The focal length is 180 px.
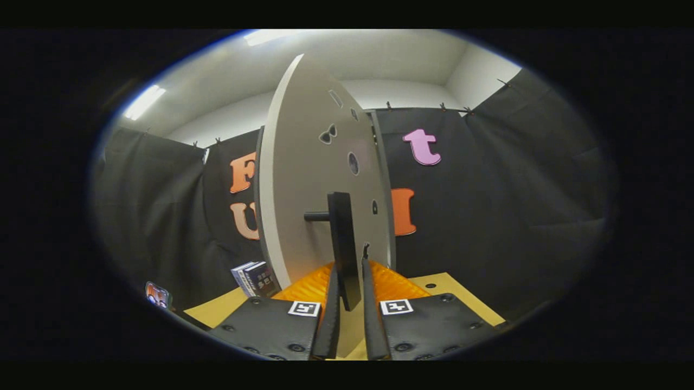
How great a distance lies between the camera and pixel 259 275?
653 millimetres

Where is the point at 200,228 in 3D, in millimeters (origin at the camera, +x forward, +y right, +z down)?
(919, -1081, 220)

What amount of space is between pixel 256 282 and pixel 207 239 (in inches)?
27.39

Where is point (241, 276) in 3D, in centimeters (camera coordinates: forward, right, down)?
(60.3, -48.5, 37.4)

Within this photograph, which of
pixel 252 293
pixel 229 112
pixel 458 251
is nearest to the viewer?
pixel 252 293

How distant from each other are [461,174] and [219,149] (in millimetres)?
1734

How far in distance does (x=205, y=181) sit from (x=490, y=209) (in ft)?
6.525

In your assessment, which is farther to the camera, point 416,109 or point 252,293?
point 416,109

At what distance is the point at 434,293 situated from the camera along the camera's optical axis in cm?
64.3

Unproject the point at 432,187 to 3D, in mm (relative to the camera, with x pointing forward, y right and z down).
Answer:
(928, 458, -97)

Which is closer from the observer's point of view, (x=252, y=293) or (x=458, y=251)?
(x=252, y=293)

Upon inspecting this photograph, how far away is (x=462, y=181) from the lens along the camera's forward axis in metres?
0.899

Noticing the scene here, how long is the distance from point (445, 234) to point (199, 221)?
1.630m

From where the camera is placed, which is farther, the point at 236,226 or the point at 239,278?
the point at 236,226

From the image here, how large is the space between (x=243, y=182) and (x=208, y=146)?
70.7cm

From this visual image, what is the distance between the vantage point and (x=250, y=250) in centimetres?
97.2

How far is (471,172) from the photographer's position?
891 millimetres

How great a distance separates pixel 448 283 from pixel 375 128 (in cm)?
86.2

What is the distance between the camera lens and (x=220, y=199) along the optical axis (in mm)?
1003

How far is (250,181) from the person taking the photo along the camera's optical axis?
3.251 ft

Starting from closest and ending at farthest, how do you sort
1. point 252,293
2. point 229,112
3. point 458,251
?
point 252,293
point 458,251
point 229,112

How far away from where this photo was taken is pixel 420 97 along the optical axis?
1640mm

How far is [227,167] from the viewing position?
1027 millimetres
